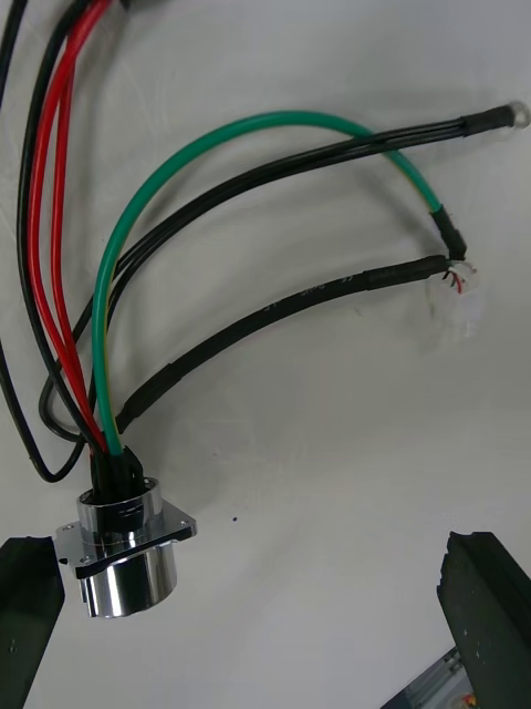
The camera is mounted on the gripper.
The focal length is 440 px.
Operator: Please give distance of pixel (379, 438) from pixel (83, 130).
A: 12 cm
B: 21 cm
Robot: A
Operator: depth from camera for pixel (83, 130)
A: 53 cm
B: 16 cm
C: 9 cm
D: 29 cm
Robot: C
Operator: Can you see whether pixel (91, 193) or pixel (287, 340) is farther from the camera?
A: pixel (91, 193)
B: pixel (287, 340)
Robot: B
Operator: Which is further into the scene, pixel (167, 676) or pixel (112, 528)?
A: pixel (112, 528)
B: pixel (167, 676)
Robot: B
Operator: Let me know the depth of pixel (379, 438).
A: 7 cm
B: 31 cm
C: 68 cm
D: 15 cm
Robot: D
